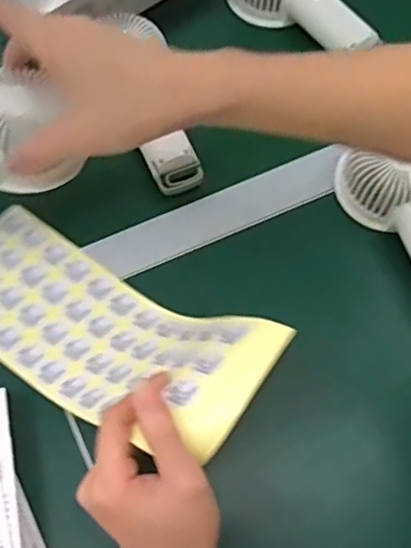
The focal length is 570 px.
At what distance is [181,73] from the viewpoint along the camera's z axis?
1.137 ft

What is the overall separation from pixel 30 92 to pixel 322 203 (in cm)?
25.8

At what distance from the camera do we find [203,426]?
0.330m

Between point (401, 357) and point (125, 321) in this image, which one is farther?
point (401, 357)

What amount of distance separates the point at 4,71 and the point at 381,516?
470 mm

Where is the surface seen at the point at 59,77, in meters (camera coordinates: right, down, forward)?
(-0.088, -0.114, 0.365)

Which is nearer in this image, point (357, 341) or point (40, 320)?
point (40, 320)

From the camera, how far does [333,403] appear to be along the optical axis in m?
0.530

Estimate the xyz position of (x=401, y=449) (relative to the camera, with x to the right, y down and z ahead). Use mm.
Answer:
(179, 161, 506)

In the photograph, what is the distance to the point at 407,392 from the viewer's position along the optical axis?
51.4 cm

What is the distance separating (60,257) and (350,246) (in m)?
0.255

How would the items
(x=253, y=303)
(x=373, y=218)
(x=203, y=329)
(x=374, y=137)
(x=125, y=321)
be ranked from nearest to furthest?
(x=374, y=137)
(x=203, y=329)
(x=125, y=321)
(x=373, y=218)
(x=253, y=303)

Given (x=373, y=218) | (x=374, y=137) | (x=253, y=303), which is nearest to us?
(x=374, y=137)

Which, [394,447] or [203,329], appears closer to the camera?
[203,329]

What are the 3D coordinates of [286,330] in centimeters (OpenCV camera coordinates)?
(5.0, 3.6, 35.3)

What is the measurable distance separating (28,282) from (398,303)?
0.322 metres

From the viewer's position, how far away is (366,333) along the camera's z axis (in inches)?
20.91

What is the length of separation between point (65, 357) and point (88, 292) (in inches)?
2.37

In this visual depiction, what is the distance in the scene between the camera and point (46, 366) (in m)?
0.430

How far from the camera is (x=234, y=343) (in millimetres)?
362

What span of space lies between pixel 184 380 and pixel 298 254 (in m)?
0.233

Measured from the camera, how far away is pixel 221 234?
0.529 meters

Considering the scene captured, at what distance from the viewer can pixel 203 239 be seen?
1.736 ft
